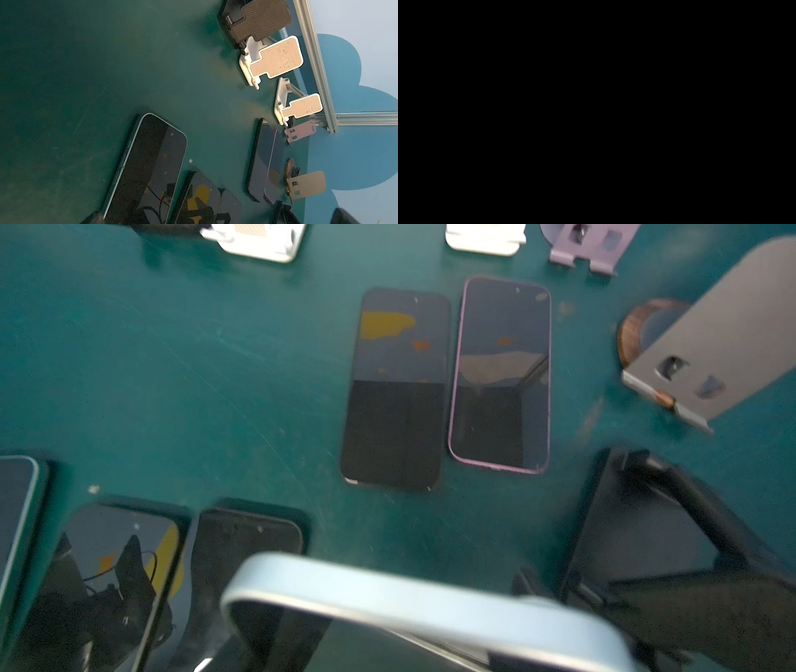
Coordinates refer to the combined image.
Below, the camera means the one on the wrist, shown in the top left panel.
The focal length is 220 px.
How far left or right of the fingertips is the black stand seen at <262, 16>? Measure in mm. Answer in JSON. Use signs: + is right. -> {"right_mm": 71}
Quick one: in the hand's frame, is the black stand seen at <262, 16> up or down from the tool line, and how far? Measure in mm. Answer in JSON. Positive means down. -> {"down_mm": -26}
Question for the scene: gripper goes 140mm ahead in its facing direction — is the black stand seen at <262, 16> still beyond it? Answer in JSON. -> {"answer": true}
